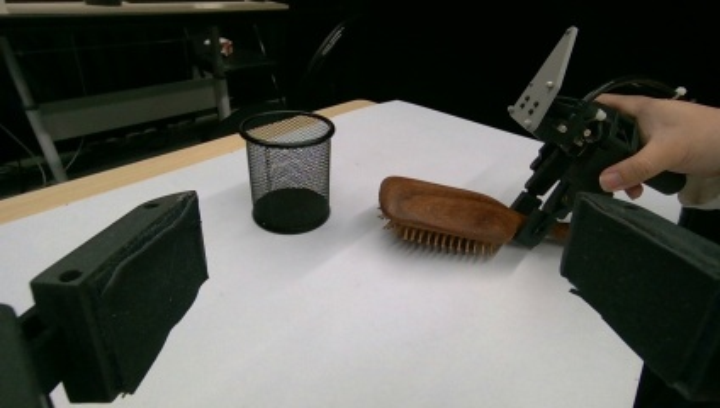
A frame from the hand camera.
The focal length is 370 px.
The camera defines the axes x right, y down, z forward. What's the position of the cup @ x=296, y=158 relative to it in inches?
-2.2, -1.6, 12.9
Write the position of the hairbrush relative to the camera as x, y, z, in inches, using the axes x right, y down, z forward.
3.1, 0.5, 13.4
